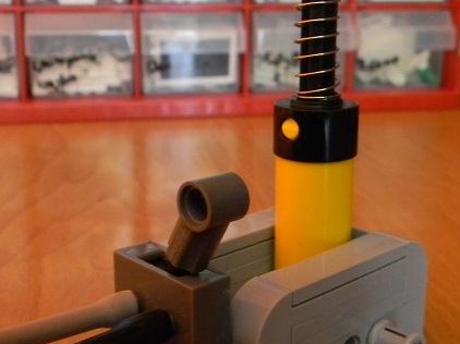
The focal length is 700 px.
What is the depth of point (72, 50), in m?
0.40
